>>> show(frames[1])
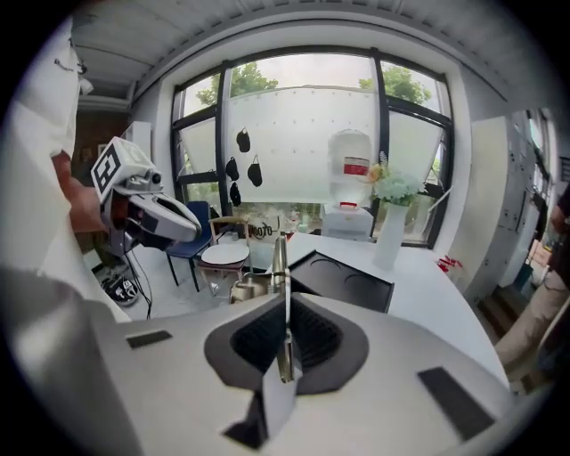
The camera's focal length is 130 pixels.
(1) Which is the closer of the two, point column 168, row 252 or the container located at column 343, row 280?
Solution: The container located at column 343, row 280
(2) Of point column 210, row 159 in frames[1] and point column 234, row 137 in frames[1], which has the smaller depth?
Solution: Point column 234, row 137 in frames[1]
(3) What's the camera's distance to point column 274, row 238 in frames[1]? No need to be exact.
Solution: 4 feet
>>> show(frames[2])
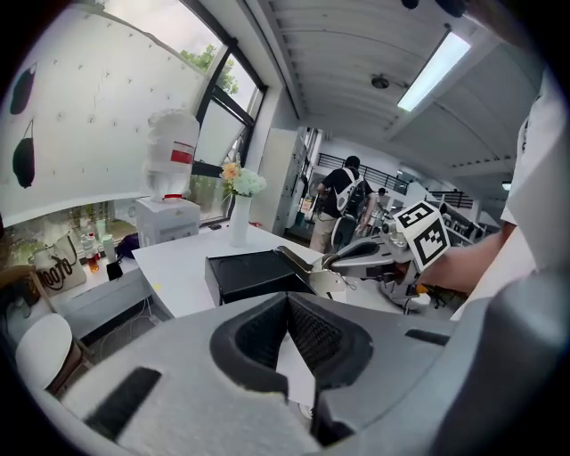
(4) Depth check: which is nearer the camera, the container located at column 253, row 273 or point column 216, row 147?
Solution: The container located at column 253, row 273
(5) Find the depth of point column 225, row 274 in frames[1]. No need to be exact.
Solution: 5 feet
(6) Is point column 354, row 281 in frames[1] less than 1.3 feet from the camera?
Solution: Yes
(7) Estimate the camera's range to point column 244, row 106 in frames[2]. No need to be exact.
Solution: 5 feet
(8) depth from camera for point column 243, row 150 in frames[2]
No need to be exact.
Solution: 6 feet
